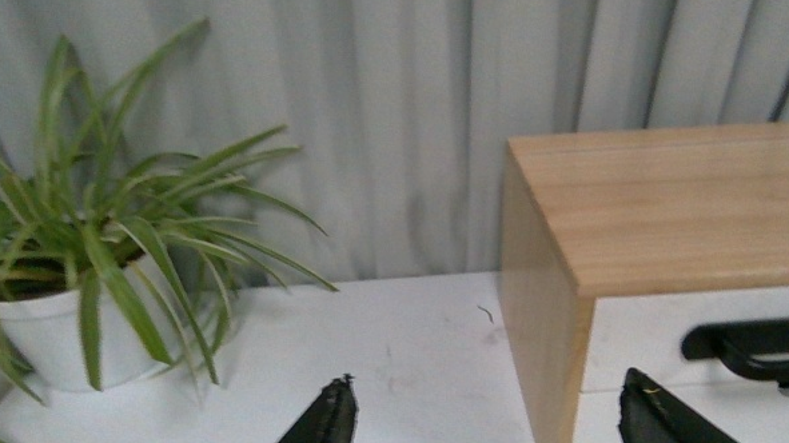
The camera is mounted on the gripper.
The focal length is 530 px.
How far ahead of your fingertips is the potted plant at pixel (111,279), counting only the way the gripper faces? Approx. 0.306 m.
Should you shift left or right to be lined up with the potted plant at pixel (111,279)? Left.
